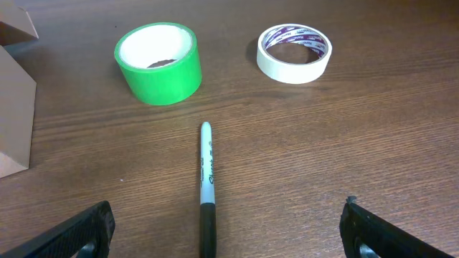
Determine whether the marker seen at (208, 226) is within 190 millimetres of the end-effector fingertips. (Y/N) Y.
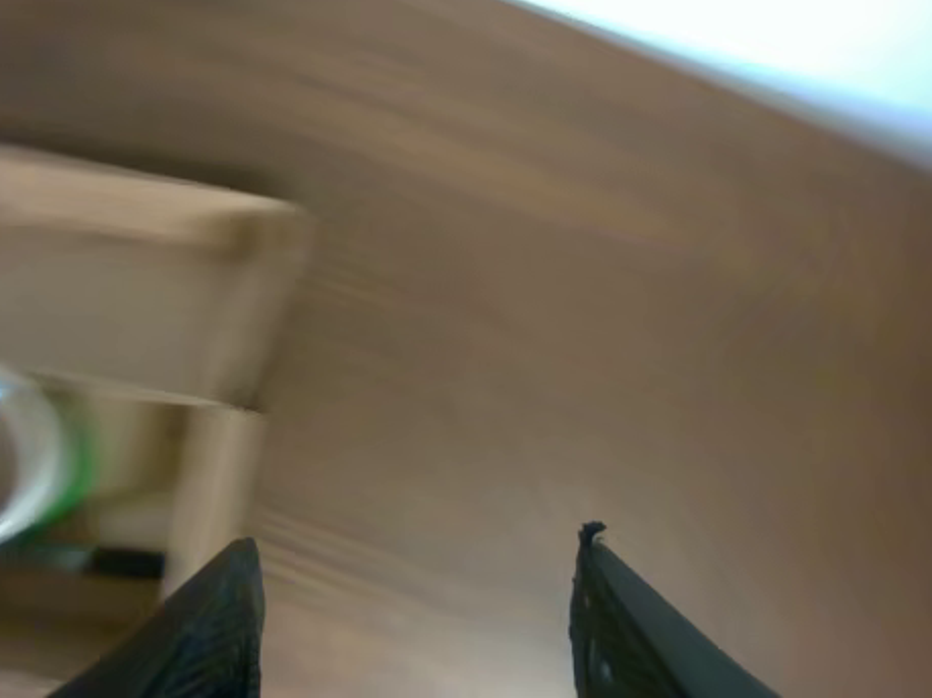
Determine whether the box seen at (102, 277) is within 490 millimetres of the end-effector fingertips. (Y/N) Y.
